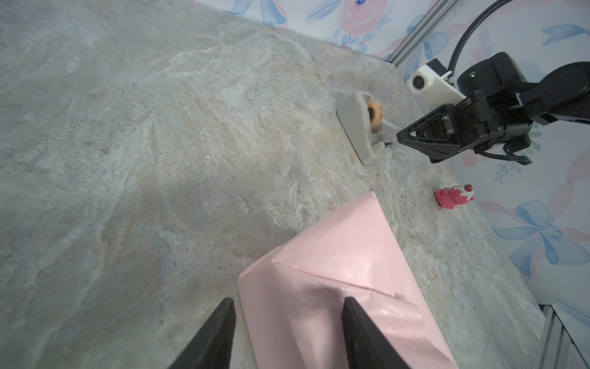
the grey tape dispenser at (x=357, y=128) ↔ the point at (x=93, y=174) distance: 0.356 m
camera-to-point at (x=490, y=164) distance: 0.541 m
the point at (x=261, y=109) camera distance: 0.310 m
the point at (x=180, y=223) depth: 0.200 m
